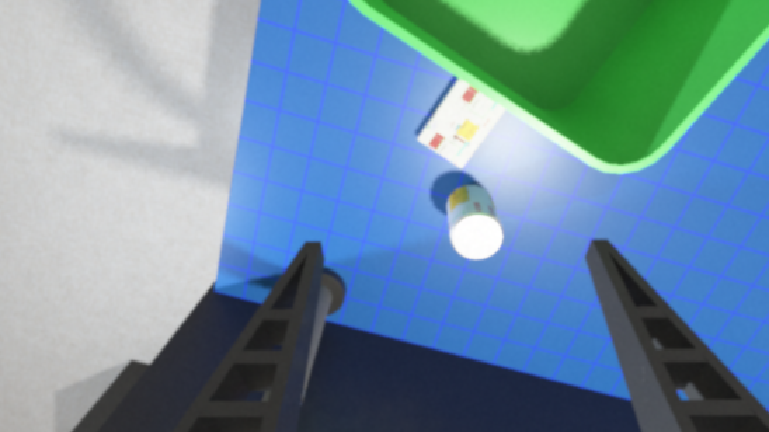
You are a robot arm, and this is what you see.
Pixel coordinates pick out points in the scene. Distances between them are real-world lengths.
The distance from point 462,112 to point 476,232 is 0.172 meters.
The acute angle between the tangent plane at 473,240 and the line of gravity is 90°.
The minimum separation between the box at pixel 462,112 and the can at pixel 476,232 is 0.035 meters.
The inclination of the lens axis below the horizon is 64°.
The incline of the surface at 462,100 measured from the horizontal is 0°.
